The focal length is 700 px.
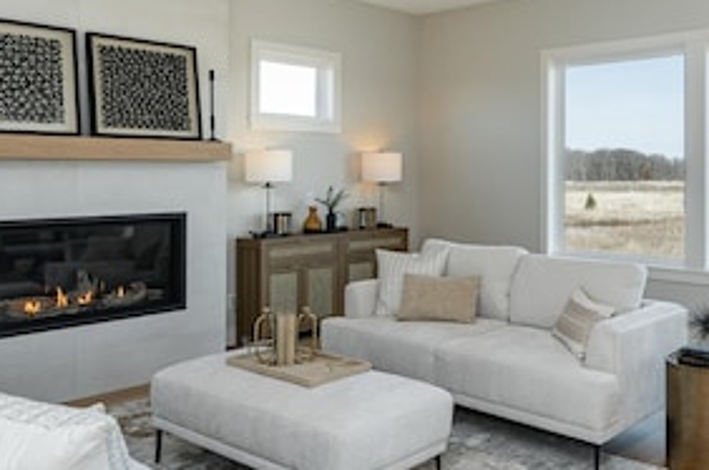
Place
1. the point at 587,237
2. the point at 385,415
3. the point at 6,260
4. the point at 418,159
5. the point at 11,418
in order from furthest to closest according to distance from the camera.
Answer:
1. the point at 418,159
2. the point at 587,237
3. the point at 6,260
4. the point at 385,415
5. the point at 11,418

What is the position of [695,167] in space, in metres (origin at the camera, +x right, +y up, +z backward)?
(2.51, 0.50, -4.72)

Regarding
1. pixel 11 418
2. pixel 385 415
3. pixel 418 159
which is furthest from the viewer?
pixel 418 159

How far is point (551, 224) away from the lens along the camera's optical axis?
5.83 m

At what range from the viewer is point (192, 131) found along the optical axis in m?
4.99

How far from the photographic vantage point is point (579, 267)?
373 centimetres

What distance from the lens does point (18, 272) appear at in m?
4.60

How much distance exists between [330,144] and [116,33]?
2.03 meters

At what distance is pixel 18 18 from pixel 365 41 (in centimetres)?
283

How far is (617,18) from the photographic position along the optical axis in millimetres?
5119

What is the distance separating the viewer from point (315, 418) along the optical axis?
2.77 meters

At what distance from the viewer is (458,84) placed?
6.48m

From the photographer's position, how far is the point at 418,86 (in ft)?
22.6

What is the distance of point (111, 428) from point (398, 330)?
232cm

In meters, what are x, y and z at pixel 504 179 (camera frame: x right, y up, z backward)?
(1.36, 0.50, -6.12)

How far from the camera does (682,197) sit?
4900 mm

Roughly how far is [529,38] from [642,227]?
6.32ft

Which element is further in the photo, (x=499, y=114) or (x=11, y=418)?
(x=499, y=114)

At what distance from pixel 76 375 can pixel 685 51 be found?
4.54m

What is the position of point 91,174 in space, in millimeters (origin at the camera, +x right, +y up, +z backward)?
(-1490, 387, -4710)

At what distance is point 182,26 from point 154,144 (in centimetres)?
84

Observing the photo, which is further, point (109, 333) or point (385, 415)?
point (109, 333)

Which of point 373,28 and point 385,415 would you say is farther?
point 373,28
